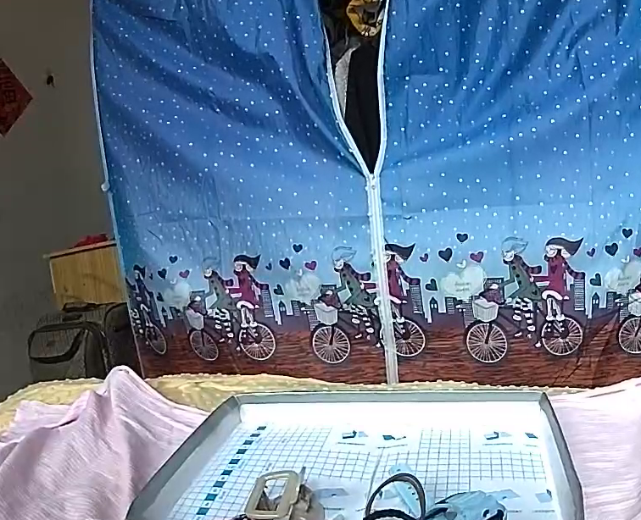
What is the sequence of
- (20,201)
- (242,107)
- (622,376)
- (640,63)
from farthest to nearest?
(20,201)
(242,107)
(622,376)
(640,63)

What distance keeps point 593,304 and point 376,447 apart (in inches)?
30.17

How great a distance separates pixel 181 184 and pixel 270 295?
38.0 cm

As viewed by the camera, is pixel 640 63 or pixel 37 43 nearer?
pixel 640 63

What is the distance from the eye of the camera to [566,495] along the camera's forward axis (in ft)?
1.11

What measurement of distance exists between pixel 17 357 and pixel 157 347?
1.29 m

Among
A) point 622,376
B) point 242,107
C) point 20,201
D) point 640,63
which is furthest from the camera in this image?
point 20,201

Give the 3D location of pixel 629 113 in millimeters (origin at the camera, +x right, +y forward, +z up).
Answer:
(640, 946, 349)

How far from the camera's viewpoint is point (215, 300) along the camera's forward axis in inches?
51.91

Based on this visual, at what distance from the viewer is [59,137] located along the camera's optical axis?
2.63m

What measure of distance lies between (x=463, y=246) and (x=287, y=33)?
0.65 m

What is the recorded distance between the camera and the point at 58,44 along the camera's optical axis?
2634 mm

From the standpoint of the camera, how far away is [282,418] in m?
0.56

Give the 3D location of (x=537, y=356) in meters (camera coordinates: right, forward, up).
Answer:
(0.482, 1.070, -0.200)

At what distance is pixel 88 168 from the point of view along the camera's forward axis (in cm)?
278.7

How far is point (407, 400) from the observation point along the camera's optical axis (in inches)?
20.89

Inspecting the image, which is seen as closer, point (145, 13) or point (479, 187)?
point (479, 187)

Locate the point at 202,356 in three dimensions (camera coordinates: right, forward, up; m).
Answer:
(-0.318, 1.358, -0.250)

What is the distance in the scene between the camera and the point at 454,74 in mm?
1105

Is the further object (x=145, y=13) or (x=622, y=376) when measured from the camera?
(x=145, y=13)

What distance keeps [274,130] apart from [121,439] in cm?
88.7

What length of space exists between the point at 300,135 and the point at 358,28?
0.32 m

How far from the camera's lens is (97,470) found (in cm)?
47.2
